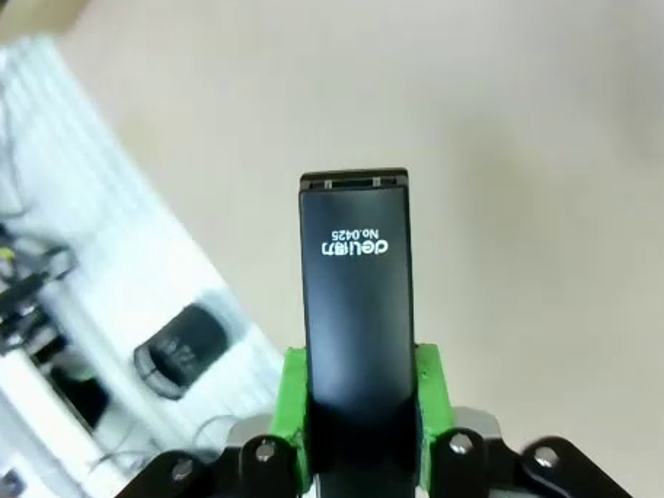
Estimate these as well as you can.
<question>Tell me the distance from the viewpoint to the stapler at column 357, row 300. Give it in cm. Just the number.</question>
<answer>13.7</answer>
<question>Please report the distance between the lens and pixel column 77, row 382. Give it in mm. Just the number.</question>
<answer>771</answer>
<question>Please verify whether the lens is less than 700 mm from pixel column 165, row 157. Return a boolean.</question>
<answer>True</answer>
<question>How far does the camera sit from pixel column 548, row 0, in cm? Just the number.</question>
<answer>24.9</answer>
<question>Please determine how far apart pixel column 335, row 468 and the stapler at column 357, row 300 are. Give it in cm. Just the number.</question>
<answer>4.7</answer>
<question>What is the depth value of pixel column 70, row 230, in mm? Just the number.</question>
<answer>687</answer>
